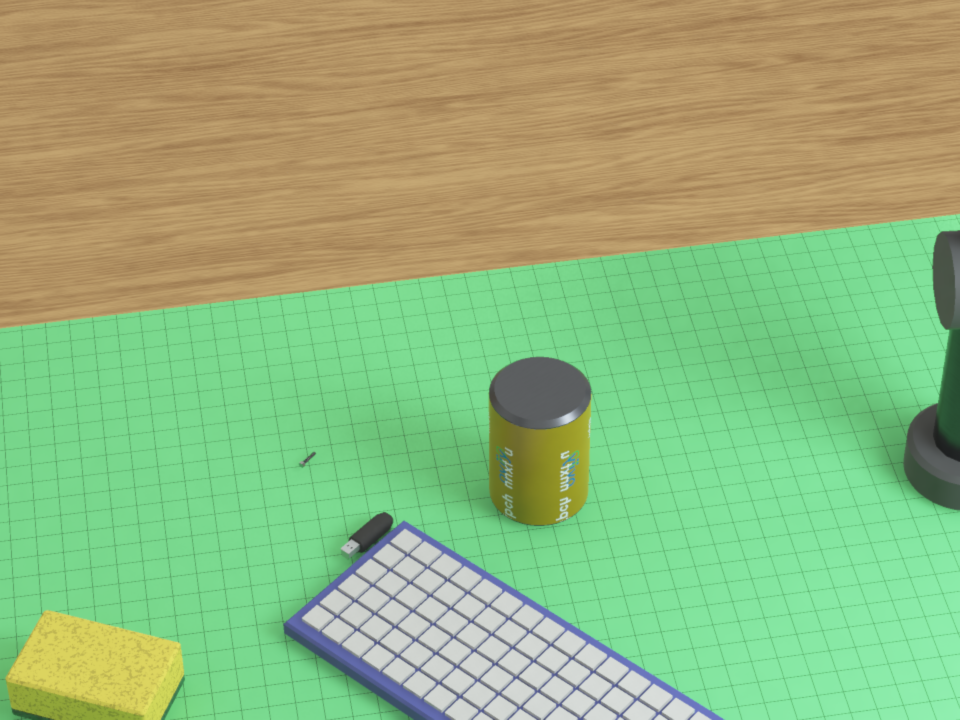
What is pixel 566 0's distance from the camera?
404.3 centimetres

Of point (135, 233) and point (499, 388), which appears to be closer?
point (499, 388)

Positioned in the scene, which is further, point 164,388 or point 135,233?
point 135,233

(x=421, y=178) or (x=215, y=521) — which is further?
(x=421, y=178)

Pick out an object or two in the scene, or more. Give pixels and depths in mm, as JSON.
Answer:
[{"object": "sponge", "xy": [93, 672], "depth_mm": 1839}, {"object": "can", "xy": [539, 440], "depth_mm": 1920}]

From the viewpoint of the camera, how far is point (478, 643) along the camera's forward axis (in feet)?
6.185

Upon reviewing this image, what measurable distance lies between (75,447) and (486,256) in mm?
1620

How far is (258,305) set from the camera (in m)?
2.164

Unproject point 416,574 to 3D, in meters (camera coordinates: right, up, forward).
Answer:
(-0.046, -0.154, 1.933)

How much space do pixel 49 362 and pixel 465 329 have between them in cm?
32.9

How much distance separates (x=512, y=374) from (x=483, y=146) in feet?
6.148

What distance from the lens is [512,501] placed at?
1973mm

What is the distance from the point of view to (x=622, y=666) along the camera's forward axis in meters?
1.869

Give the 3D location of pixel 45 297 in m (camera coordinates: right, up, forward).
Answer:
(-0.577, 0.083, 3.572)

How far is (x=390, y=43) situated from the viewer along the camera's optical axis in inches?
156.24

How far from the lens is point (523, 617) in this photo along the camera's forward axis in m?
1.902

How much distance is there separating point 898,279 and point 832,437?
193 millimetres

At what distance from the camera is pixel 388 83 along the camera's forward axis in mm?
3899
